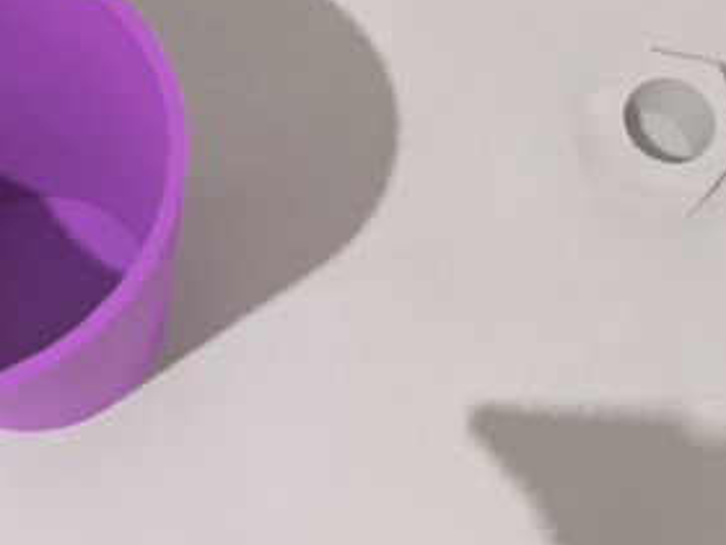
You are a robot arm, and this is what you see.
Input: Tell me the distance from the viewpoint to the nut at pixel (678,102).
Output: Judging by eye, the nut at pixel (678,102) is 31.3 cm from the camera.
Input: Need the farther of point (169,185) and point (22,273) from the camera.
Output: Of point (169,185) and point (22,273), the camera is farther from point (22,273).
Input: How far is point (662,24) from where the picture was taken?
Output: In camera coordinates, point (662,24) has a depth of 33.2 cm.
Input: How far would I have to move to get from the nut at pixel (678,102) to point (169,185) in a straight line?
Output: The segment joining the nut at pixel (678,102) and point (169,185) has a length of 16.6 cm.
